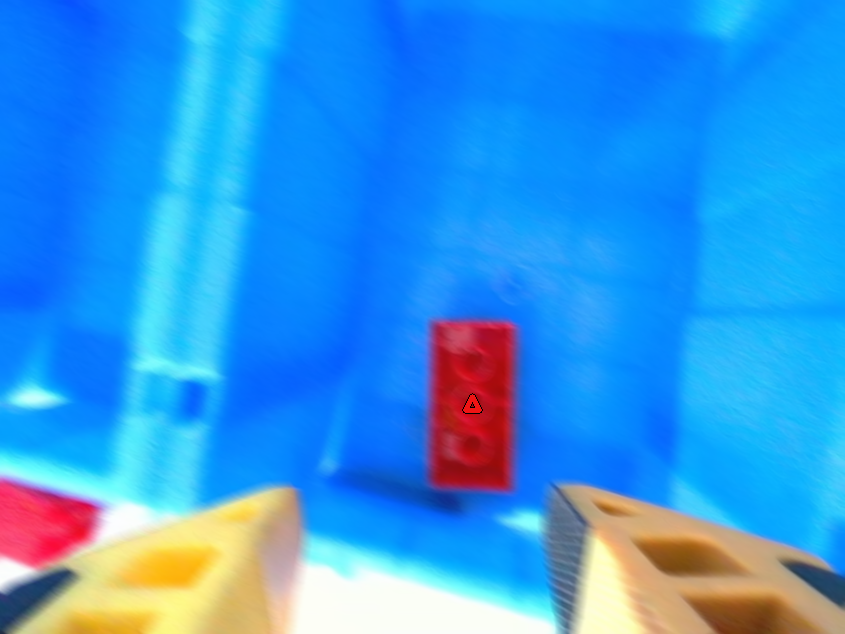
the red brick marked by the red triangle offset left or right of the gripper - Right: 19mm.
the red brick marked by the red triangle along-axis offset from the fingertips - 96mm.
